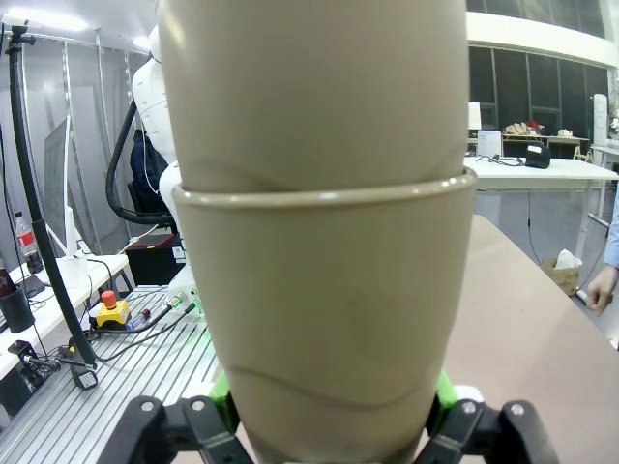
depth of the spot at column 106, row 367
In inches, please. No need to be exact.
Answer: 27 in
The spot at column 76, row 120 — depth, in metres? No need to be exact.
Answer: 3.14 m
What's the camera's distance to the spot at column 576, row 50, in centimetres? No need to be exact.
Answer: 418 cm
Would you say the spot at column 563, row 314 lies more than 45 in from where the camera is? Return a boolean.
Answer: false
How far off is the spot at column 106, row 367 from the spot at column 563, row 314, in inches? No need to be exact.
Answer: 37 in
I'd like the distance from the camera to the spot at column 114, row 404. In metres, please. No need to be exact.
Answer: 0.57 m
